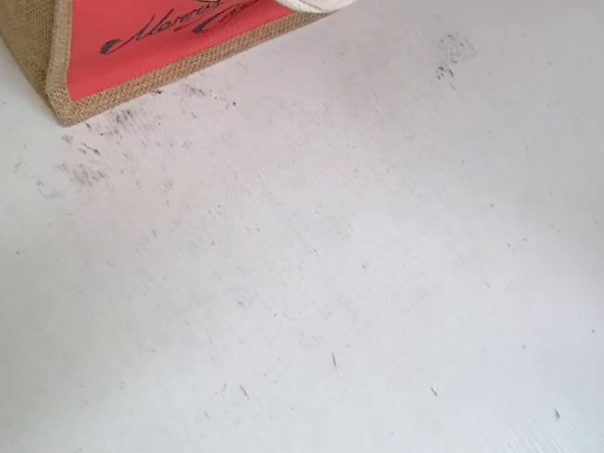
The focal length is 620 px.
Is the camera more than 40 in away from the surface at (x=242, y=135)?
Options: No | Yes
No
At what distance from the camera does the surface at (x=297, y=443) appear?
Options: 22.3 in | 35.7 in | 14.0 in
14.0 in
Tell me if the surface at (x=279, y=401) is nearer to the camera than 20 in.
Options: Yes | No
Yes
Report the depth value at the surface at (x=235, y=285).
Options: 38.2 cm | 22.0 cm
38.2 cm
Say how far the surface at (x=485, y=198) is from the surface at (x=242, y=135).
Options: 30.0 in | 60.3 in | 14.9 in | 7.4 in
7.4 in
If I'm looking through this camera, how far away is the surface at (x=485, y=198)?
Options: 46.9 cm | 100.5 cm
46.9 cm
